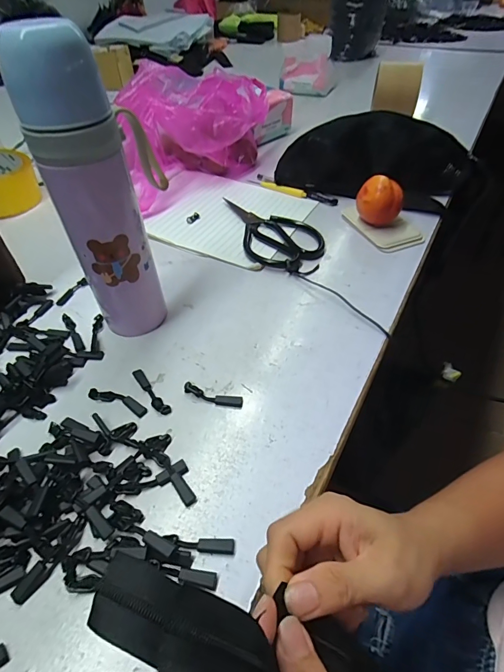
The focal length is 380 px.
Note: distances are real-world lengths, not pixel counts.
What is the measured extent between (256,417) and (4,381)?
233mm

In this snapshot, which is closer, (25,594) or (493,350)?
(25,594)

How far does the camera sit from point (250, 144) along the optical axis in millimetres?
618

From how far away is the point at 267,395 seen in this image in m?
0.332

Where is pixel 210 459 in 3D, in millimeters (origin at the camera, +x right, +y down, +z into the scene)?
(-32, 96, 294)

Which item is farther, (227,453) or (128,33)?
(128,33)

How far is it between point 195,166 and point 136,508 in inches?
21.10

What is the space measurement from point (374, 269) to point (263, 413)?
237mm

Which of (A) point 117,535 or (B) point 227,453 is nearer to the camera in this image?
(A) point 117,535

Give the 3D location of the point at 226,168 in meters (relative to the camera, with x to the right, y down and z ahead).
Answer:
(-0.040, -0.264, 0.593)

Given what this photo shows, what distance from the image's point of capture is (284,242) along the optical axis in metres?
0.481

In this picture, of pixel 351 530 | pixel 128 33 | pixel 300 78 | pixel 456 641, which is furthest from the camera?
pixel 128 33

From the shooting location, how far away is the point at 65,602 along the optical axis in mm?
233

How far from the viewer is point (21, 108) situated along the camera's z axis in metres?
0.242

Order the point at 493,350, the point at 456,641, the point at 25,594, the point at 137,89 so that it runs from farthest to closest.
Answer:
the point at 493,350 → the point at 137,89 → the point at 456,641 → the point at 25,594

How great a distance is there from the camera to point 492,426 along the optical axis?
111.8cm

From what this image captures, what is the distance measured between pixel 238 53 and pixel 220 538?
1.549 metres

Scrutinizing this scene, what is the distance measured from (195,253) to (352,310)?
0.211m

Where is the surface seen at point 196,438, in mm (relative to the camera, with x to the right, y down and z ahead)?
(-45, 83, 306)

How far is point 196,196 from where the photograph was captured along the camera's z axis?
0.572 metres

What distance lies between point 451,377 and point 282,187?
392 millimetres

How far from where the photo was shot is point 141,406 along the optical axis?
1.068 ft

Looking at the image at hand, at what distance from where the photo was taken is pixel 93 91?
24.6 centimetres
